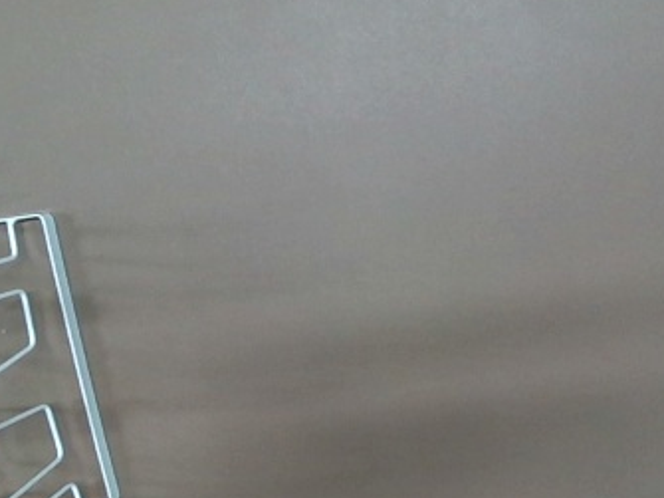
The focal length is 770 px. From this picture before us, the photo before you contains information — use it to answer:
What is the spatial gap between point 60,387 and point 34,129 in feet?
0.621

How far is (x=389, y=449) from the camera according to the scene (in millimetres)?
560

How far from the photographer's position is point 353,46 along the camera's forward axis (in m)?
0.526

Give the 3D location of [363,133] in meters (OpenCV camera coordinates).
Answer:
(0.022, -0.079, 0.532)

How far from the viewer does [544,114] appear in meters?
0.515

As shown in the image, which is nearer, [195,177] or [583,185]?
[583,185]

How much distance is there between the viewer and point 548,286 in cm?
52.9

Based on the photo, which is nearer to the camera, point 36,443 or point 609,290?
point 609,290

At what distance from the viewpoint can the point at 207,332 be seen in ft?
1.857

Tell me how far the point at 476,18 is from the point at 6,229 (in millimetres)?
364

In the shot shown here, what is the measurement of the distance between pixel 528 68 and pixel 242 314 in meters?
0.263

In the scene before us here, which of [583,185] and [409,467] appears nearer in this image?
[583,185]

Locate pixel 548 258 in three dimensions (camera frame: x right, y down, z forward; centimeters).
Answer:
(15.1, 0.7, 52.7)

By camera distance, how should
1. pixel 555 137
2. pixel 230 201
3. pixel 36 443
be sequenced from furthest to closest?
pixel 36 443 → pixel 230 201 → pixel 555 137

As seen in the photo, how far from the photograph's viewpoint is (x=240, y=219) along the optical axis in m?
0.552

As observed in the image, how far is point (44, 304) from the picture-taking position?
57.9 centimetres

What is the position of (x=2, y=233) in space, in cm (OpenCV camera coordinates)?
(-23.7, -1.1, 57.5)

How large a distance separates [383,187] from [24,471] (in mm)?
350

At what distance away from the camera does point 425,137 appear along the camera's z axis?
52.7 centimetres

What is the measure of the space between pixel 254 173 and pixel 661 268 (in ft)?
0.955

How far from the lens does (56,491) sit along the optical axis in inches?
23.53

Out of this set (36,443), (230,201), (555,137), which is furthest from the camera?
(36,443)

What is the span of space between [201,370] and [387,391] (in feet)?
0.451
